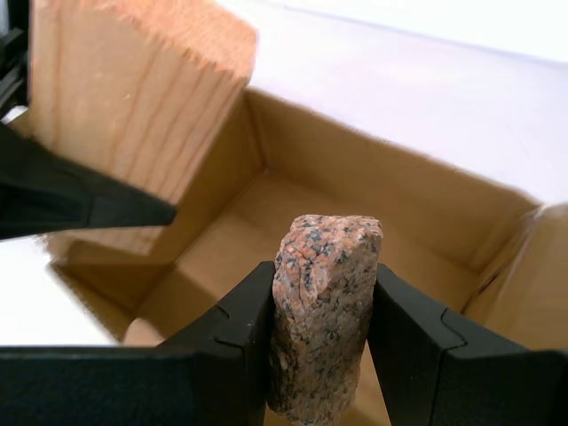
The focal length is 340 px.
Give me the depth of the spot at pixel (201, 228). Answer in cm. -> 32.7 cm
Guess how far the spot at pixel (271, 74) is from the lens. Answer in cm. -> 47.6 cm
What's the z-distance of the spot at pixel (369, 251) from the camera? Answer in cm. -> 7.7 cm
Camera distance of the spot at pixel (337, 368)? Answer in cm. -> 8.5 cm
Tell me which of the spot at pixel (411, 41) and the spot at pixel (236, 234) sits nearer to the lens. -> the spot at pixel (236, 234)
Check: the spot at pixel (508, 250) nearer than 29 cm to camera? Answer yes or no. -> yes
